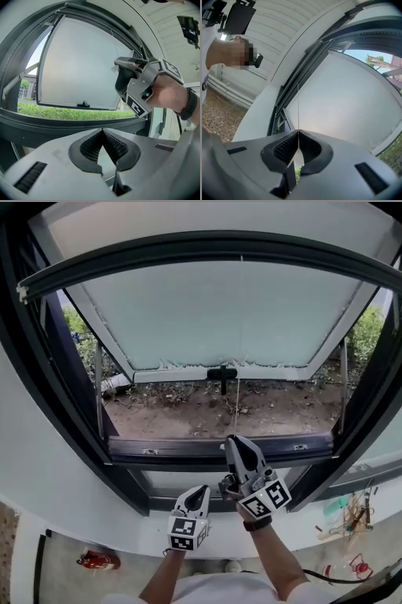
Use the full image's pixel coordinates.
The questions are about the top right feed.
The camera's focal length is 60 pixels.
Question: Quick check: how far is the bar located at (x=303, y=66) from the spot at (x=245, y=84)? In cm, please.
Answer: 188.9 cm

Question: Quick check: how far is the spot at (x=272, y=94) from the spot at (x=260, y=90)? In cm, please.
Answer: 102.0 cm

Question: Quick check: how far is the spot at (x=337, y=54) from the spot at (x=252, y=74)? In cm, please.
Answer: 185.1 cm

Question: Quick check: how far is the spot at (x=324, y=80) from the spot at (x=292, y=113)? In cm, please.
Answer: 45.8 cm

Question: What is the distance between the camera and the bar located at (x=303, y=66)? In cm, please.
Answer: 48.8 cm

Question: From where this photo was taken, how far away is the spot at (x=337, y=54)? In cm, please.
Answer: 37.5 cm

